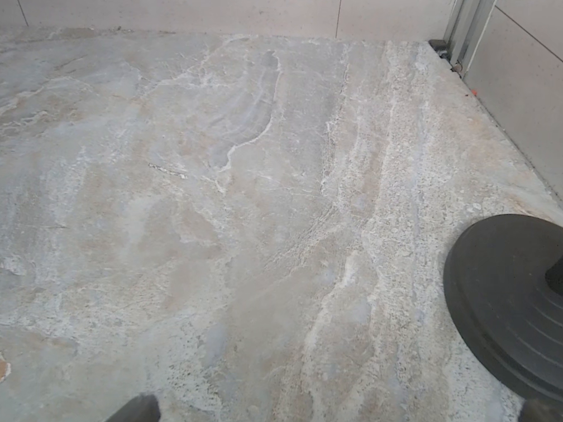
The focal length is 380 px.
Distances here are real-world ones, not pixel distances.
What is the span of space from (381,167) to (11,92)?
0.283 metres

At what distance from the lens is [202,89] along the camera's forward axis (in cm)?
32.9

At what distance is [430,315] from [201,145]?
18.8 cm

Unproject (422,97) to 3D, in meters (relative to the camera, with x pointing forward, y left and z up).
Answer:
(0.341, -0.136, 0.101)

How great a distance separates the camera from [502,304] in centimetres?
18.3

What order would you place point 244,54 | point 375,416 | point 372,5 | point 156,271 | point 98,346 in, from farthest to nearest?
point 372,5, point 244,54, point 156,271, point 98,346, point 375,416

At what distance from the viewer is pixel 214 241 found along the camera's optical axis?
22.6cm

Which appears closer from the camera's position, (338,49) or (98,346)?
(98,346)

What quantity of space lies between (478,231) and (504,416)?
0.096m

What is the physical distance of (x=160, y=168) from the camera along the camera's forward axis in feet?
0.868

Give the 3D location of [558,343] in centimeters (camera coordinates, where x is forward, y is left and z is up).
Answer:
(17.0, -13.8, -6.2)

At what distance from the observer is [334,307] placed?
0.200 meters

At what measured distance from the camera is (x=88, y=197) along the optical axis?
246 millimetres

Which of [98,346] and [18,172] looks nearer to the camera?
[98,346]

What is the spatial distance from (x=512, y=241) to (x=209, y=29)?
35.8cm

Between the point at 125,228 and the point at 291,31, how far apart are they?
295mm

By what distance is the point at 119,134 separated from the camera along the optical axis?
0.285m

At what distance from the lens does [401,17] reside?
0.422 metres

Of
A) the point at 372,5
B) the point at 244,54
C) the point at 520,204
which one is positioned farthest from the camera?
the point at 372,5

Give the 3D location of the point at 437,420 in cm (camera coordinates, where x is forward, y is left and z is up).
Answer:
(16.4, -7.2, -8.9)

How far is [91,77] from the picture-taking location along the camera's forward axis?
33.3cm

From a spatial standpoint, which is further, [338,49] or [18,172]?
[338,49]

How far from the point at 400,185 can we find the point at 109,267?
7.35 inches
